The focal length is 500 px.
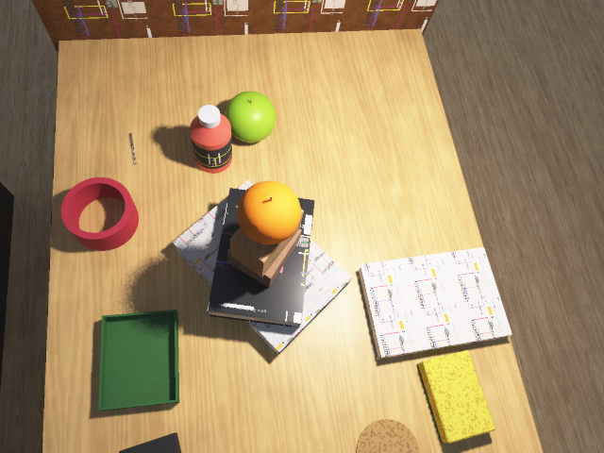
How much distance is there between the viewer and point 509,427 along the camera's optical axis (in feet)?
2.299

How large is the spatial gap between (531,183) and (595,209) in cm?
20.8

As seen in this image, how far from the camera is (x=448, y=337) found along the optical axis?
714mm

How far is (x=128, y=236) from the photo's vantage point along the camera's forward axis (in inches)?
28.91

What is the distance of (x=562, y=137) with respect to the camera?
165.5 cm

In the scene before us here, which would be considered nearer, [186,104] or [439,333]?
[439,333]

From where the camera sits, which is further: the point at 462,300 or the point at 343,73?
the point at 343,73

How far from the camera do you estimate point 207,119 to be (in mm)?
696

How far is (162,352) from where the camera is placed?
2.248ft

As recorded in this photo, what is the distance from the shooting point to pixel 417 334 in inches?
27.98

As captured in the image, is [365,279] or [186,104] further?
[186,104]

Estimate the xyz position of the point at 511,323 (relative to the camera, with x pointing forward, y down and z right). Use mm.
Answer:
(1393, 268, 581)

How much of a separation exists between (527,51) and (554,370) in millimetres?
1099

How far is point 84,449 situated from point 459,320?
1.735ft

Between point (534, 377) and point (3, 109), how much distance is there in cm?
167.4

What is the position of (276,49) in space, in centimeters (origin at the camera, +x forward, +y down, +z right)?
(90.5, -31.8, -4.7)

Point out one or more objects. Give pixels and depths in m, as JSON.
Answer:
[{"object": "tray", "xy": [139, 360], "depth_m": 0.678}, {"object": "book", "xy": [431, 302], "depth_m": 0.731}, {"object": "bottle", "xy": [211, 140], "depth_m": 0.718}]

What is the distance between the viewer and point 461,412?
0.671 metres
